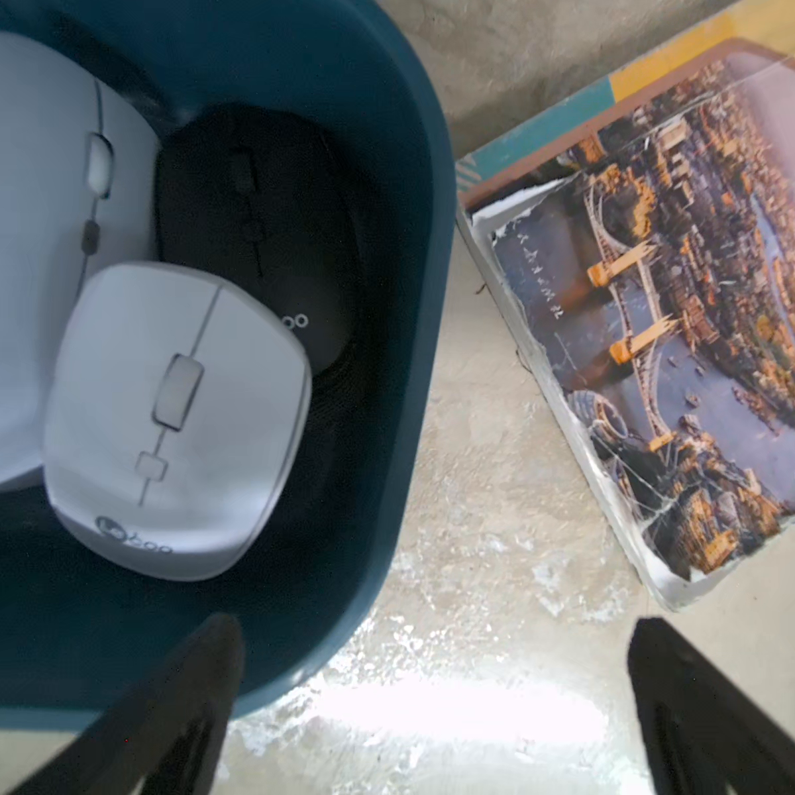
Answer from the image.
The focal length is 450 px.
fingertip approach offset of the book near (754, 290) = 0.11 metres
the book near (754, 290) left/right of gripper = right
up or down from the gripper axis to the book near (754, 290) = up
